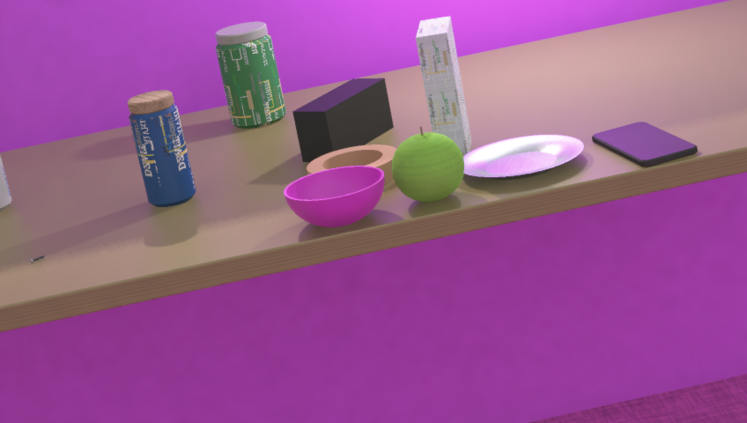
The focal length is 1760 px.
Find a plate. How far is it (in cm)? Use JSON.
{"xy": [521, 156], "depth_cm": 212.2}
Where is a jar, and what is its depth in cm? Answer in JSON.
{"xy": [161, 148], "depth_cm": 217.7}
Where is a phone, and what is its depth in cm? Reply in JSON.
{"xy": [644, 144], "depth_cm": 206.6}
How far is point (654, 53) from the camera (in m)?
2.49
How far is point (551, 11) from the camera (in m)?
2.71
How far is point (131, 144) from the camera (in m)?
2.54
